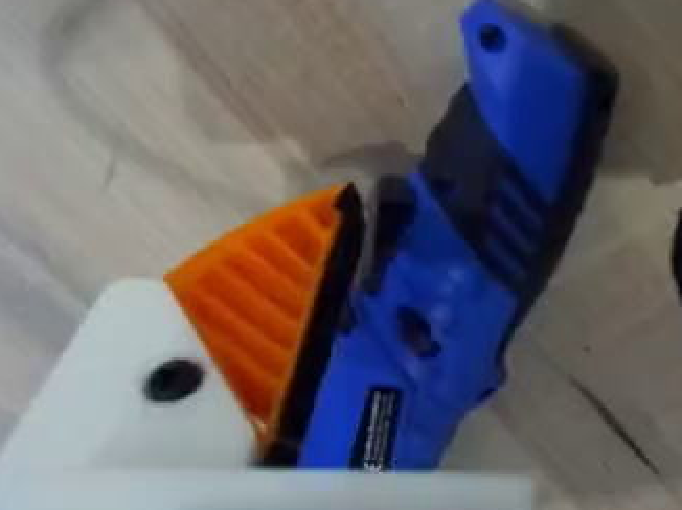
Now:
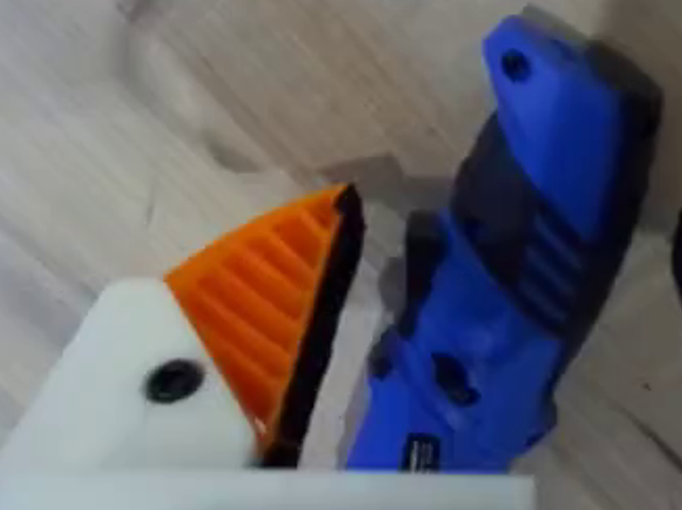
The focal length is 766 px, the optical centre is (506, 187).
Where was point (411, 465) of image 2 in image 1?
[371, 417]
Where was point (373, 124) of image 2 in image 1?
[343, 92]
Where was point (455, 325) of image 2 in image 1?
[420, 280]
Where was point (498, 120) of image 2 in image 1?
[471, 90]
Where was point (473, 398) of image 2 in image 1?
[435, 350]
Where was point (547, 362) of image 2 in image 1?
[505, 317]
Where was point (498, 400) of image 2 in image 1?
[458, 353]
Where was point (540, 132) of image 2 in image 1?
[511, 100]
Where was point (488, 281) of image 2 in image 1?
[454, 238]
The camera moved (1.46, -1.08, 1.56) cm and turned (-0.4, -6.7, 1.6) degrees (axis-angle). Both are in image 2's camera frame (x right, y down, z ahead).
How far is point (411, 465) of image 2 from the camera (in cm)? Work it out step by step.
Match in image 1: (371, 417)
Lens distortion: small
Without the rotation = (371, 417) rotated by (0.4, 6.7, -1.6) degrees = (468, 411)
Disparity in x = 468 − 411 = 57 px
Pixels from centre = 468 − 506 = -38 px
Depth = (focal length × move right − pixels from centre × move ahead) / disparity = (766 × 1.46 − (-38) × 1.56) / 57 = (1118.36 − (-59.28)) / 57 = 1177.64 / 57 = 20.7 cm
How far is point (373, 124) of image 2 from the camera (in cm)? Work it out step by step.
Match in image 1: (343, 92)
Lens distortion: small
Without the rotation = (343, 92) rotated by (0.4, 6.7, -1.6) degrees = (432, 92)
Disparity in x = 432 − 373 = 59 px
Pixels from centre = 432 − 506 = -74 px
Depth = (focal length × move right − pixels from centre × move ahead) / disparity = (766 × 1.46 − (-74) × 1.56) / 59 = (1118.36 − (-115.44)) / 59 = 1233.8 / 59 = 20.9 cm
